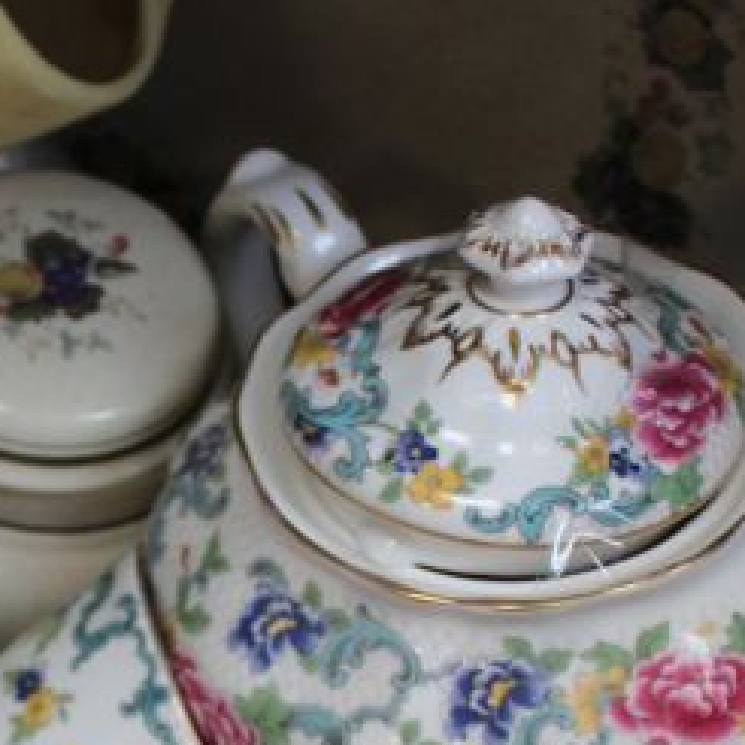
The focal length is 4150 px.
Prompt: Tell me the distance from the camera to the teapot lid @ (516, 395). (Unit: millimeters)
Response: 678

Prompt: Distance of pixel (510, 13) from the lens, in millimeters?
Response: 792

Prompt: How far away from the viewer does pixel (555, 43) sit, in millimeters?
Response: 790

